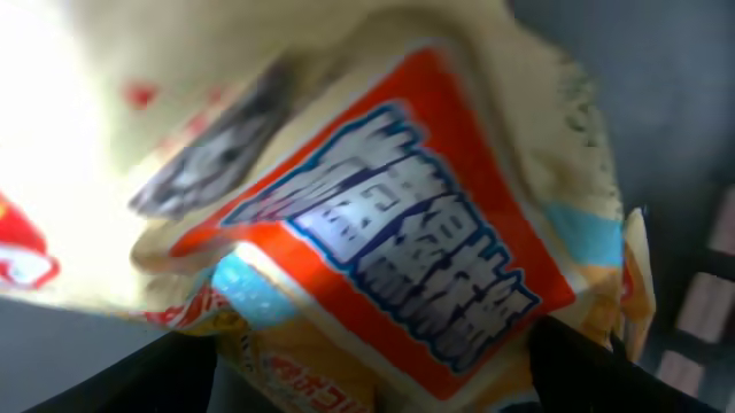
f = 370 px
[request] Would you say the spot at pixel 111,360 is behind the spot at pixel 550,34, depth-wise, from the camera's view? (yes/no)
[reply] no
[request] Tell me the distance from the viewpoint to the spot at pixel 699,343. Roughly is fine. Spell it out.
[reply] six inches
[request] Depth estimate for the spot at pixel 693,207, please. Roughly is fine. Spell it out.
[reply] six inches
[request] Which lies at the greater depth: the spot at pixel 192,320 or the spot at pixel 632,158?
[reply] the spot at pixel 632,158
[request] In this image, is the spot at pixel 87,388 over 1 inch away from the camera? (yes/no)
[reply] yes
